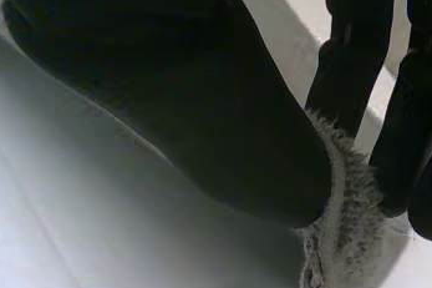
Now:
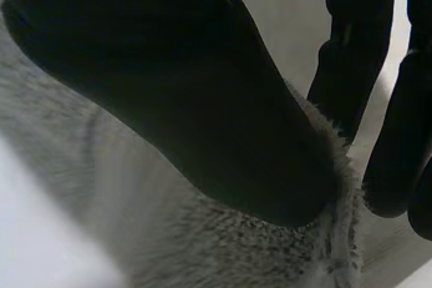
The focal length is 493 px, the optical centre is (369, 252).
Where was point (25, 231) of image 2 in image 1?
out of view
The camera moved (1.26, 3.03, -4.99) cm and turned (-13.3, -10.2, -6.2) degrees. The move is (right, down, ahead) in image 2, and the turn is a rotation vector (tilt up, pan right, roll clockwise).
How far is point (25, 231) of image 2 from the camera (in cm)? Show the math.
In image 1: out of view, so can't triangulate
Estimated depth ≈ 21.7 cm
